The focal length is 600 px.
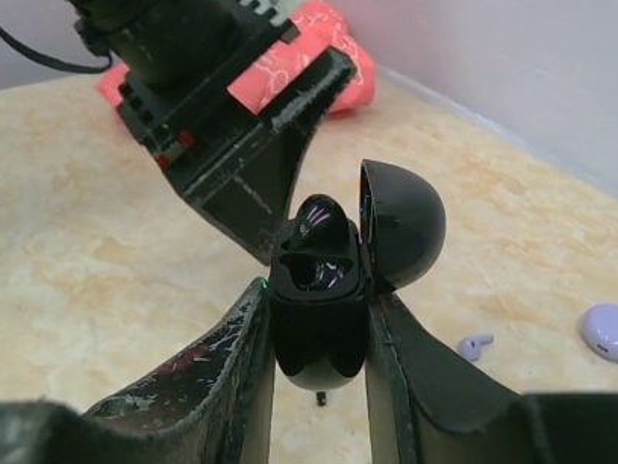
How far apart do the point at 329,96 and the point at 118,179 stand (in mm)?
340

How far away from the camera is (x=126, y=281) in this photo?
0.451m

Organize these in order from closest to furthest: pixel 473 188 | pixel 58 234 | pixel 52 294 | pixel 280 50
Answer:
1. pixel 52 294
2. pixel 58 234
3. pixel 473 188
4. pixel 280 50

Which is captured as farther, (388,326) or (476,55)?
(476,55)

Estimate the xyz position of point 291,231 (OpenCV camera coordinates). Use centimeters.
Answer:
(-0.4, 0.0, 14.2)

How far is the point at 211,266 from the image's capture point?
18.63 inches

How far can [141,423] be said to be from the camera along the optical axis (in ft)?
0.222

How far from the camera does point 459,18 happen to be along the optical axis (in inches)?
28.07

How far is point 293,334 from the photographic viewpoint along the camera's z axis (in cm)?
12.3

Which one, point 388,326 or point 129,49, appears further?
point 129,49

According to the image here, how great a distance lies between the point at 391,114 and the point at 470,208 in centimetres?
20.4

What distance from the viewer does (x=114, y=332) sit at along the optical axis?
16.20 inches

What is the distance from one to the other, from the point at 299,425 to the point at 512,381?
0.153 m

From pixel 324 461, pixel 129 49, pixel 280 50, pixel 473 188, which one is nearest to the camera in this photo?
pixel 129 49

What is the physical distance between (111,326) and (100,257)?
76mm

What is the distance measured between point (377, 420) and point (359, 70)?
59.7cm

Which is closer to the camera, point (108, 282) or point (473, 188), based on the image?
point (108, 282)

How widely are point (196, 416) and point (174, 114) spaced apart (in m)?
0.220

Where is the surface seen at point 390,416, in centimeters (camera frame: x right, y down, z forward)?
(1.2, 2.7, 8.9)

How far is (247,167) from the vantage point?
0.283m

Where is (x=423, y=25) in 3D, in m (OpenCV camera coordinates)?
(0.149, -0.270, 0.759)

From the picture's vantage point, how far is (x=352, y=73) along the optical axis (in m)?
0.273

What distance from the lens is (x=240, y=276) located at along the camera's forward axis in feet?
1.530
